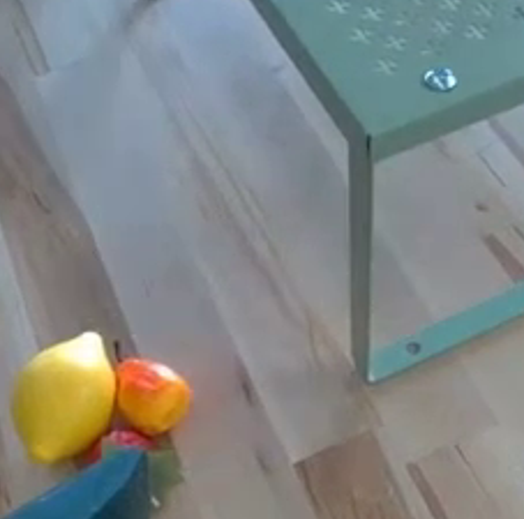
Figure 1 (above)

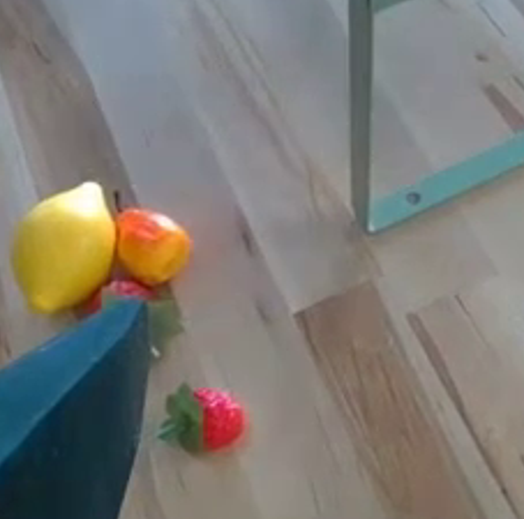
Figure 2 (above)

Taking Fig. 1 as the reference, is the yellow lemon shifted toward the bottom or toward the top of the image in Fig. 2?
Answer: toward the top
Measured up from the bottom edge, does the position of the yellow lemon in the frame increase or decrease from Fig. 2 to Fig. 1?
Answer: decrease
